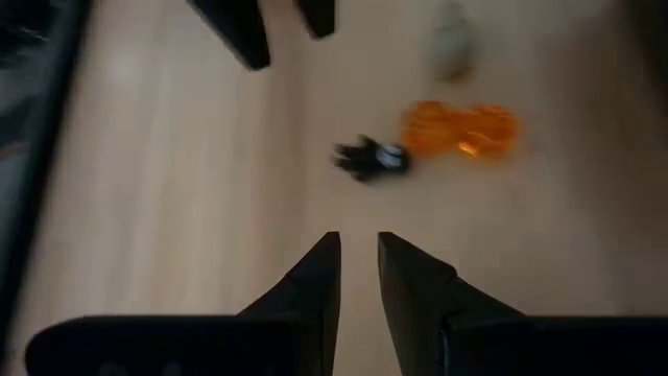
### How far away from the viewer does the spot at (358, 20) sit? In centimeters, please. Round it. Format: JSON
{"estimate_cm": 19}

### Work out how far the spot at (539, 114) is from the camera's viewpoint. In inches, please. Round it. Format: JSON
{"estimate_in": 5}

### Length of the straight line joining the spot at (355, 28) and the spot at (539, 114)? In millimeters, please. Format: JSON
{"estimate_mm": 107}

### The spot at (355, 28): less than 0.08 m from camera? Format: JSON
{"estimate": false}

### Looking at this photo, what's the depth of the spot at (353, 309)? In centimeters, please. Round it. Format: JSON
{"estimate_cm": 14}

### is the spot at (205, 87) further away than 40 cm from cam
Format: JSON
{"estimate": false}

